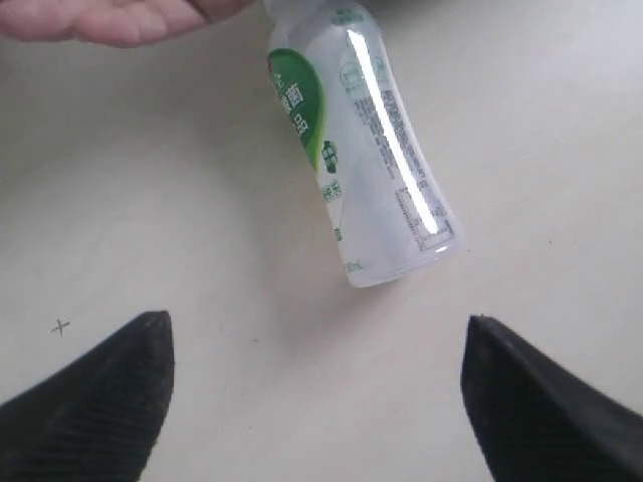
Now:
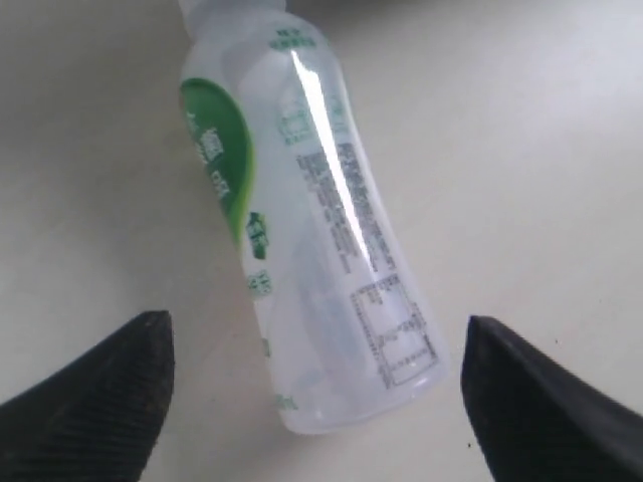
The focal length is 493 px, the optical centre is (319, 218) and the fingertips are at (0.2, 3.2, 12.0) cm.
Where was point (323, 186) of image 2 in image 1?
[373, 120]
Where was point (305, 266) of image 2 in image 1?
[363, 175]
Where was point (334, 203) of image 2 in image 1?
[381, 132]
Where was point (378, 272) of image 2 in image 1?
[413, 178]
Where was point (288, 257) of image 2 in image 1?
[351, 170]
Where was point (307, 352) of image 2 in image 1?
[367, 232]
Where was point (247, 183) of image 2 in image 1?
[321, 120]
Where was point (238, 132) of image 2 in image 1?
[313, 84]
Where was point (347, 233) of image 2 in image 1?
[391, 152]
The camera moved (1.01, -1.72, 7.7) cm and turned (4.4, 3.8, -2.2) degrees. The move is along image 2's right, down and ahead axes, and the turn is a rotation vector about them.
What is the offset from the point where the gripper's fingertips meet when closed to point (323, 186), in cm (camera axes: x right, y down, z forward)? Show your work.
In image 1: (373, 120)
Lens distortion: small
Corrected for the turn = (373, 120) rotated by (-4.4, -3.8, 2.2) degrees = (343, 161)
Shift in y = 161 - 186 = -25 px
Pixels from centre = 161 - 218 = -57 px
Depth = (focal length × move down - pixels from centre × move ahead) / shift = (493 × (-1.72) - (-57) × 7.7) / (-25) = (-847.96 - (-438.9)) / (-25) = -409.06 / (-25) = 16.4 cm
Right of the camera = (x - centre x) × depth / focal length = (323 - 319) × 16.4 / 493 = 0.1 cm
Down from the camera = (y - centre y) × depth / focal length = (186 - 218) × 16.4 / 493 = -1.1 cm
From the fingertips = (right, down, depth) - fingertips = (0.1, -1.1, 16.4) - (0.2, 3.2, 12.0) = (-0.1, -4.3, 4.4) cm
Between the fingers? no
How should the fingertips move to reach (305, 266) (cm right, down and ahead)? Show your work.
In image 1: (363, 175)
Lens distortion: small
Corrected for the turn = (363, 175) rotated by (-4.4, -3.8, 2.2) degrees = (331, 214)
Shift in y = 214 - 266 = -52 px
Pixels from centre = 214 - 218 = -4 px
Depth = (focal length × move down - pixels from centre × move ahead) / shift = (493 × (-1.72) - (-4) × 7.7) / (-52) = (-847.96 - (-30.8)) / (-52) = -817.16 / (-52) = 15.7 cm
Right of the camera = (x - centre x) × depth / focal length = (305 - 319) × 15.7 / 493 = -0.4 cm
Down from the camera = (y - centre y) × depth / focal length = (266 - 218) × 15.7 / 493 = 1.5 cm
From the fingertips = (right, down, depth) - fingertips = (-0.4, 1.5, 15.7) - (0.2, 3.2, 12.0) = (-0.6, -1.7, 3.7) cm
Between the fingers? no
